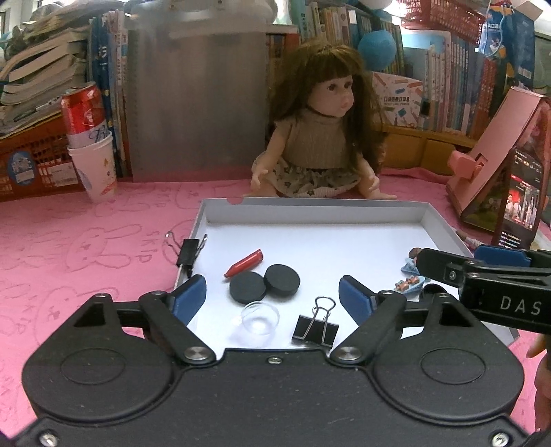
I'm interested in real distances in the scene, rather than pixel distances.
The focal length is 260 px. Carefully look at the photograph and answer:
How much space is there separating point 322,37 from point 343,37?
0.040 meters

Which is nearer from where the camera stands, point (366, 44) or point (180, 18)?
point (180, 18)

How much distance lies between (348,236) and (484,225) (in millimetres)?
250

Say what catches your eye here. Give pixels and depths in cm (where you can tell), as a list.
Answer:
- clear round lid [260, 318]
- black binder clip [315, 327]: 18.5 cm
- red crayon [245, 264]: 24.0 cm
- shallow white box [310, 208]: 30.6 cm
- paper cup [93, 148]: 29.1 cm
- doll [320, 138]: 34.1 cm

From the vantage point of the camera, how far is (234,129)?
15.36 inches

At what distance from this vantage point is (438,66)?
366 mm

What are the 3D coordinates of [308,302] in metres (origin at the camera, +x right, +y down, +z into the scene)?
(0.031, 0.077, 0.222)

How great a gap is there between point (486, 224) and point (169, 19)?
1.969ft

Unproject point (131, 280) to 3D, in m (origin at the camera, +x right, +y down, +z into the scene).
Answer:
(-0.146, 0.065, 0.228)

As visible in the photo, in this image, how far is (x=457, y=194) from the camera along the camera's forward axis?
1.150 feet

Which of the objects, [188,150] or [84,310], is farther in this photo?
[188,150]

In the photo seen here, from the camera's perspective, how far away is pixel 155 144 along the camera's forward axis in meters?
0.378

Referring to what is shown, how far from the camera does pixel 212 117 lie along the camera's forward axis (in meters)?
0.378

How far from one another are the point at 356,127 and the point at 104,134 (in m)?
0.370

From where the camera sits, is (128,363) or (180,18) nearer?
(128,363)

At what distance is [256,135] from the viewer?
0.398 m

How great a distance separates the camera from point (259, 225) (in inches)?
12.13

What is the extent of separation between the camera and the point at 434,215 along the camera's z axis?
30.1 centimetres
